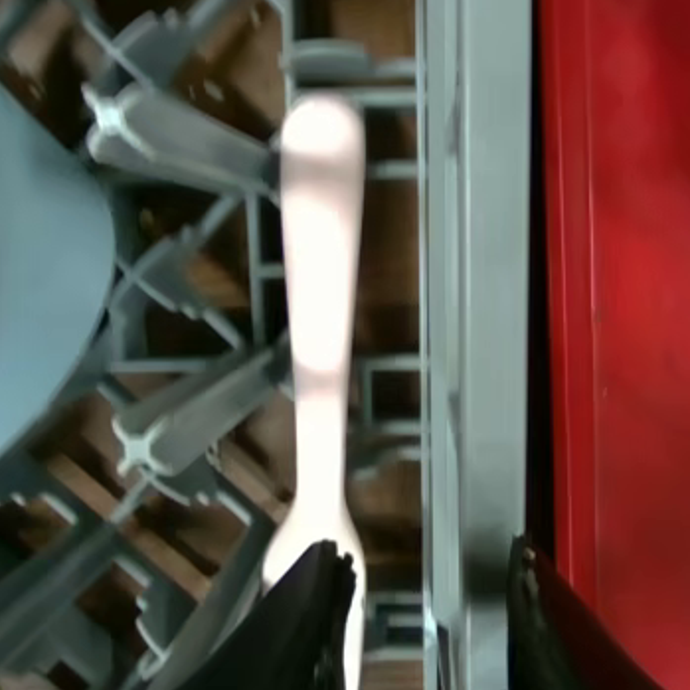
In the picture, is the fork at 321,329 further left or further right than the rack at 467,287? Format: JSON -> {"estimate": "left"}
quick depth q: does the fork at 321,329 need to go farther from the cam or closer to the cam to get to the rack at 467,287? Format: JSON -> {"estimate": "closer"}
